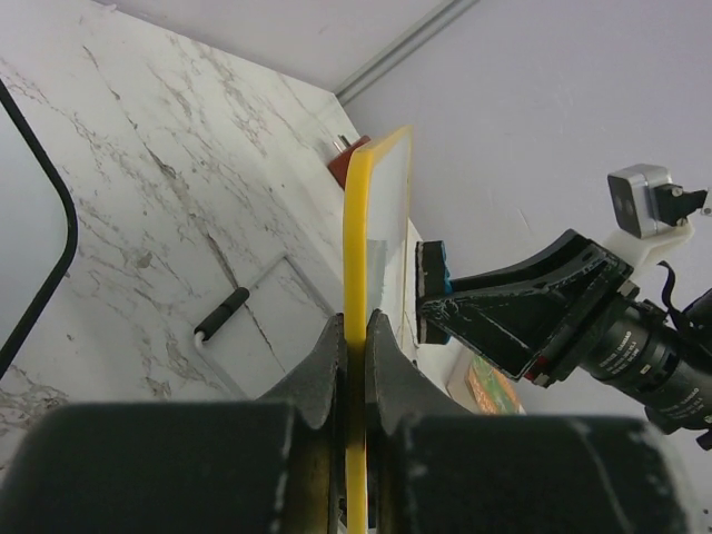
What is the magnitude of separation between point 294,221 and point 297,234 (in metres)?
0.014

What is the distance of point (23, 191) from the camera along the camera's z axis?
21.2 centimetres

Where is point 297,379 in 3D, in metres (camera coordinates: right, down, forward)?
(-0.013, 0.023, 0.089)

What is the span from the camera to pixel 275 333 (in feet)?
1.045

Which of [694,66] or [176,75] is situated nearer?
[176,75]

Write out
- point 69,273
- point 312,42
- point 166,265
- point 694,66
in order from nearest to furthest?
point 69,273, point 166,265, point 312,42, point 694,66

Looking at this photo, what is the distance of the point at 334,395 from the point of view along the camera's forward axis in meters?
0.082

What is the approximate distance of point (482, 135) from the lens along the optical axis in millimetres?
755

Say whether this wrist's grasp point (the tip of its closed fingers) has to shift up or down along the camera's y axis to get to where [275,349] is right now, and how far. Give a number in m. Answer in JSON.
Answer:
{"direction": "down", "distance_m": 0.039}

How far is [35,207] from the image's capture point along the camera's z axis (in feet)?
0.698

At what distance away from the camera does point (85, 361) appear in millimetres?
197

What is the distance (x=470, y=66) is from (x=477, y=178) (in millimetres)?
189

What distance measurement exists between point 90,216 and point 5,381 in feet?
0.329

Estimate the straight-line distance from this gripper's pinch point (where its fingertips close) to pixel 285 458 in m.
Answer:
0.112

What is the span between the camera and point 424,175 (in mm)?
799

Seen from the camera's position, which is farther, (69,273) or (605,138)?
(605,138)

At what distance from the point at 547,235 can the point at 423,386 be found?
751mm

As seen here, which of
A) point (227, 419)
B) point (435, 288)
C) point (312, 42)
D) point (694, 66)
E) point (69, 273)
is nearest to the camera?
point (227, 419)

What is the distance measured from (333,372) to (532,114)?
29.45 inches

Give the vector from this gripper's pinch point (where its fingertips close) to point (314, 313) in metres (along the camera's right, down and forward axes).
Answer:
(-0.040, 0.020, 0.225)

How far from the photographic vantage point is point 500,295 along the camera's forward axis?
283 millimetres

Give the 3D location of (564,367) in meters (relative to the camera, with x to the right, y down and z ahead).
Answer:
(0.131, 0.064, 0.280)

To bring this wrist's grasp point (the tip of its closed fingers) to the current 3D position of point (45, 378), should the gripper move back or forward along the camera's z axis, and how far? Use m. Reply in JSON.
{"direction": "forward", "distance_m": 0.031}

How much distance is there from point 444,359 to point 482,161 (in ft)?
1.234

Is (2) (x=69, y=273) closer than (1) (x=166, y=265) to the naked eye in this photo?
Yes

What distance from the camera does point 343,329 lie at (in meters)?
0.122

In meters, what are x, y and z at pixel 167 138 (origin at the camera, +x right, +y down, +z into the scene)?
(-0.146, -0.098, 0.325)
